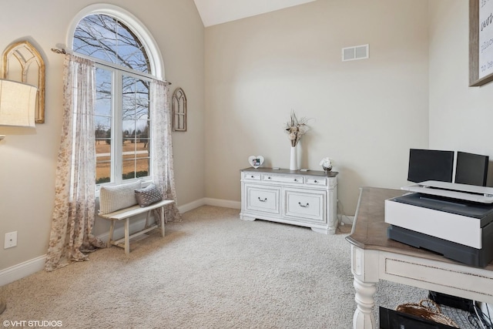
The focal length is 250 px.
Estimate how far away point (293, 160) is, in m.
3.779
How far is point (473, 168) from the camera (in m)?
1.595
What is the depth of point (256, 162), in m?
4.039
